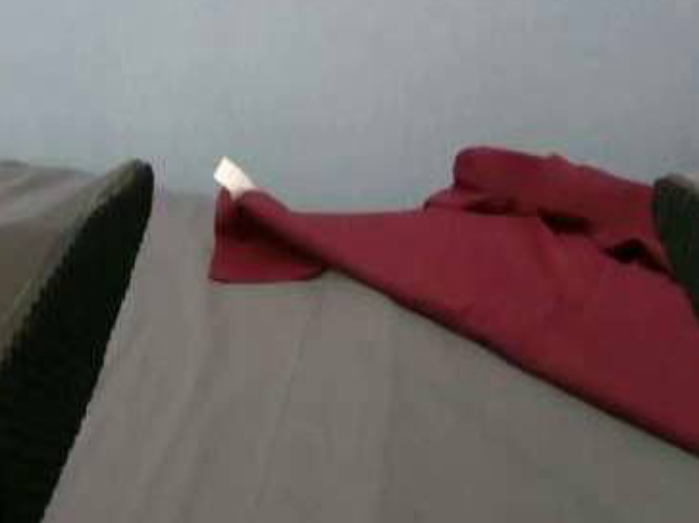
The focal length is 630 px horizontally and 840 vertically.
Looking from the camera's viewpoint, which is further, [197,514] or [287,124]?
[287,124]

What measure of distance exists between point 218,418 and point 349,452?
7.9 centimetres

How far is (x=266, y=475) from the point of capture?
1.140ft

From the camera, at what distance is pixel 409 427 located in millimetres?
377

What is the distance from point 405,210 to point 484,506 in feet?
0.710

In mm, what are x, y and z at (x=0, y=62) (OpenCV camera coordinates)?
(-301, -129, 525)

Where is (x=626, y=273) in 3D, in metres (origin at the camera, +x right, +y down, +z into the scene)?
(0.201, 0.006, 0.453)

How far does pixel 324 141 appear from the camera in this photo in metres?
0.517

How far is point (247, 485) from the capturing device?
34.1cm

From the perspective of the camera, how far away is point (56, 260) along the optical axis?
92 mm

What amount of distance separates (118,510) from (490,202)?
319 mm

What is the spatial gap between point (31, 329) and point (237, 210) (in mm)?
418

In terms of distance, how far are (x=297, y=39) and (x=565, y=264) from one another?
0.793ft

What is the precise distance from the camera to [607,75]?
18.22 inches

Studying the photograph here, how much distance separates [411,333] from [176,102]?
24.8 centimetres

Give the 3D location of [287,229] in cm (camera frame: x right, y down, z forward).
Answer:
(-4.7, -1.9, 48.2)

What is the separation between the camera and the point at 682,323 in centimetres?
41.7

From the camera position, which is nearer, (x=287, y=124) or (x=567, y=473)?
(x=567, y=473)

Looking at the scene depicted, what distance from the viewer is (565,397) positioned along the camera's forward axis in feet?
1.289

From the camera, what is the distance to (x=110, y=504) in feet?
1.081

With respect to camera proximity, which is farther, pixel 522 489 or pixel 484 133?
pixel 484 133
